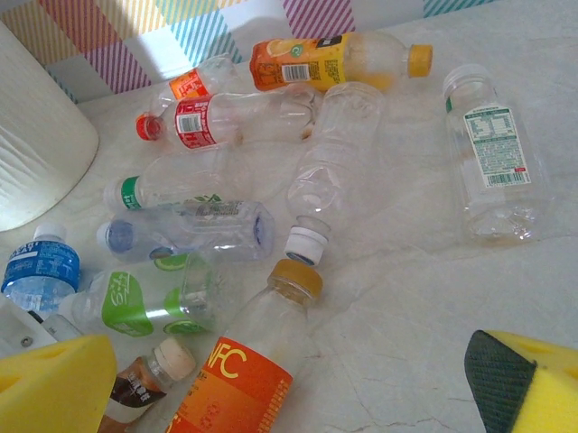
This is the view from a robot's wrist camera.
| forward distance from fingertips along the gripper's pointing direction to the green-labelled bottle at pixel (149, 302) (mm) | 146 |
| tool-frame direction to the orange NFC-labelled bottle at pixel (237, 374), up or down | down |
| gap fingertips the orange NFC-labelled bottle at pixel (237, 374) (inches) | 5.5 |
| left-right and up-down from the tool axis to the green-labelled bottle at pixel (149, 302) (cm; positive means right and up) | [-10.6, -10.6] |
